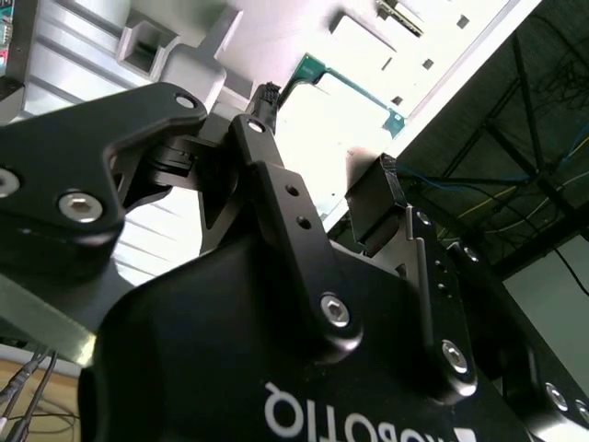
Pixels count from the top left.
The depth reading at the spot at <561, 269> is 1174 millimeters.
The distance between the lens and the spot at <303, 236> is 81 millimeters.
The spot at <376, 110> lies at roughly 140 millimeters from the camera.
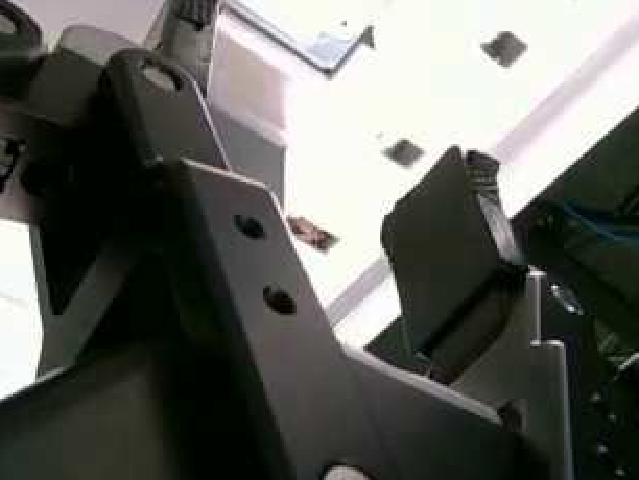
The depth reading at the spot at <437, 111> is 236 millimeters.
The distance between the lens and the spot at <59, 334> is 109 millimeters.
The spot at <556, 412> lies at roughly 98 millimeters from the camera.
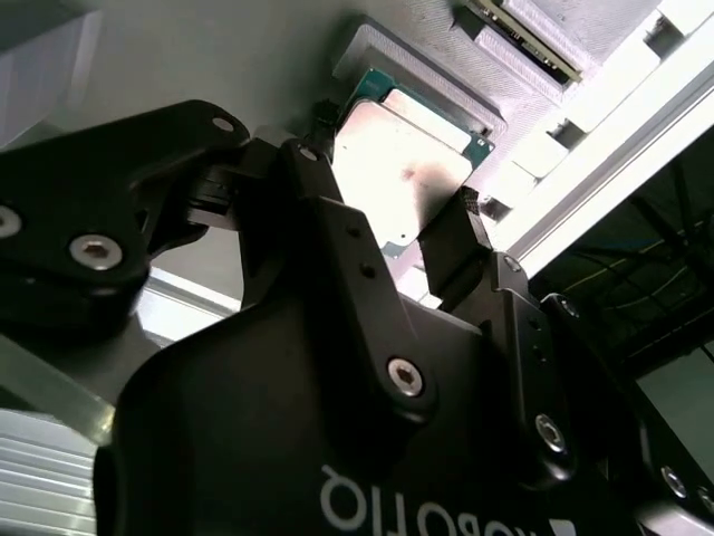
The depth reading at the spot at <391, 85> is 137 millimeters.
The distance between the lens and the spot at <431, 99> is 144 millimeters.
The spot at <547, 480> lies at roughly 73 millimeters from the camera.
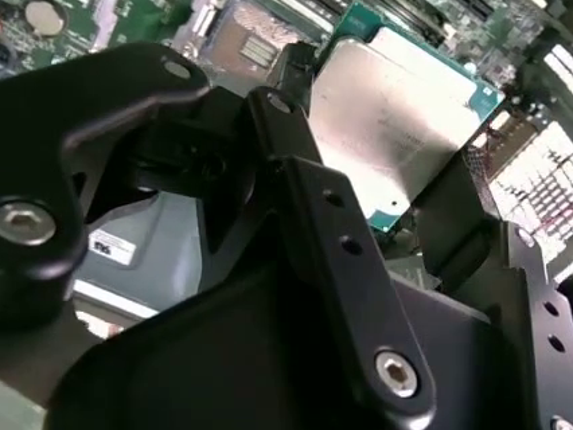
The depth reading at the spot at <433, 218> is 155 millimeters.
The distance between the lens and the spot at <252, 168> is 108 millimeters.
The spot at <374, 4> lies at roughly 307 millimeters from the camera.
